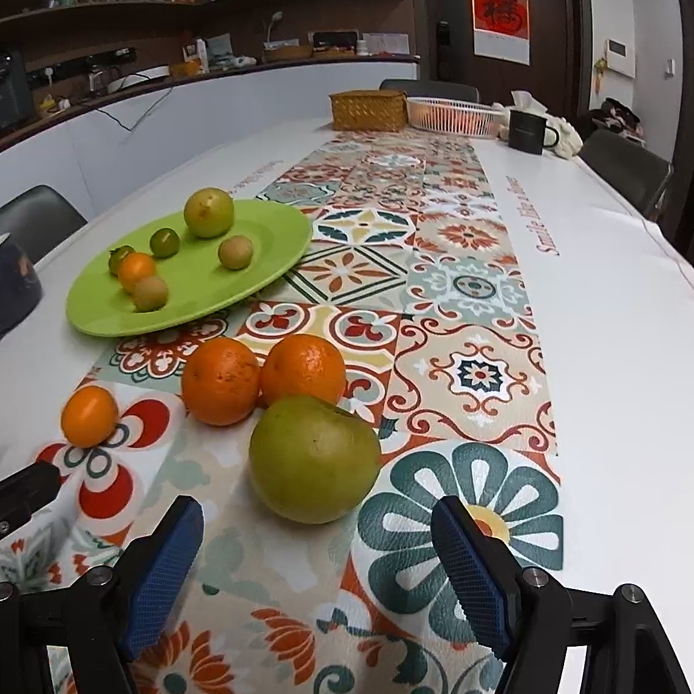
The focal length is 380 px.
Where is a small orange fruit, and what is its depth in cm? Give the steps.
Pixel: (221, 372)
Edges: (219, 426), (222, 337)
Apparent size = sqrt((222 - 219)^2 + (426 - 337)^2) = 89 px
Real size: about 4.2 cm
Depth = focal length * real size / apparent size = 380 * 4.2 / 89 = 17.9 cm
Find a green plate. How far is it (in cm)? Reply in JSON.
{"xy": [201, 287], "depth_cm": 26.7}
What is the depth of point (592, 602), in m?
0.062
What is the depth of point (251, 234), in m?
0.319
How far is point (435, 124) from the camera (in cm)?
67.6
